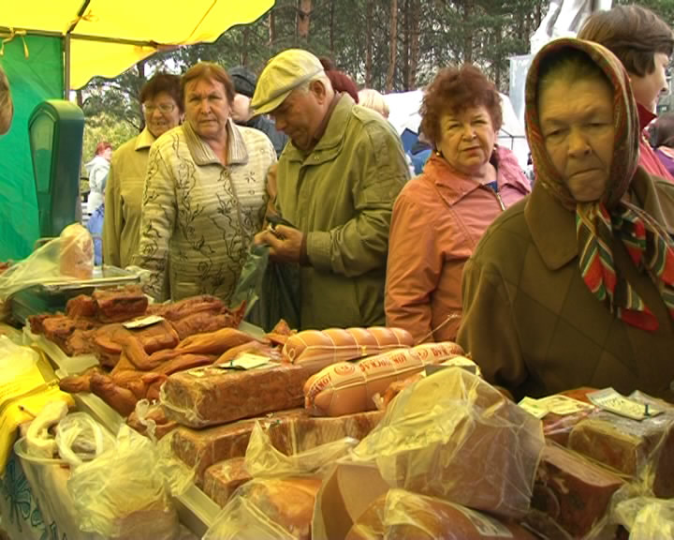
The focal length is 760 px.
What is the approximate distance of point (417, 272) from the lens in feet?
8.45

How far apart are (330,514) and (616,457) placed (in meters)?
0.41

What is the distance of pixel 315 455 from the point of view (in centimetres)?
128

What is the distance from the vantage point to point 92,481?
154 cm

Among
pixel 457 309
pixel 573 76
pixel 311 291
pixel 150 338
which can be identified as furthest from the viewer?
pixel 311 291

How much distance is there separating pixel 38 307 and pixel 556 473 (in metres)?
2.29

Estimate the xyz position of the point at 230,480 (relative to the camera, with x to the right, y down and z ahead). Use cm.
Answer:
(-19, 38, 139)

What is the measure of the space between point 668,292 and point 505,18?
6.72 meters

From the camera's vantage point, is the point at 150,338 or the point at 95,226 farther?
the point at 95,226

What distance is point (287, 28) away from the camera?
913cm

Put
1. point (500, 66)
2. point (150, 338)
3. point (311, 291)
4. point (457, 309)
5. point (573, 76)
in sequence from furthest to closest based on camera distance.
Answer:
point (500, 66) > point (311, 291) > point (457, 309) > point (150, 338) > point (573, 76)

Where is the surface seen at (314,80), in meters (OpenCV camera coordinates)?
(-0.09, -0.74, 2.98)

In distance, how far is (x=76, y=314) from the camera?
2.53m

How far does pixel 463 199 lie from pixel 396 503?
5.94 ft

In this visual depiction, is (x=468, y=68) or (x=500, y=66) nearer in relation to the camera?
(x=468, y=68)

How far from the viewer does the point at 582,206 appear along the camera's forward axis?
4.95ft

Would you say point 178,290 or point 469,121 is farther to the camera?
point 178,290

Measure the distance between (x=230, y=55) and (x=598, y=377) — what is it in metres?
8.50

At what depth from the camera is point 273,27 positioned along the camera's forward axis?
9211 millimetres

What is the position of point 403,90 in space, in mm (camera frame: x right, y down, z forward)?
(759, -2034, 8672)

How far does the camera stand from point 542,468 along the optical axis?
1047mm

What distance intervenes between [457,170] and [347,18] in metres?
6.61

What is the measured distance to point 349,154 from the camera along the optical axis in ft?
9.72
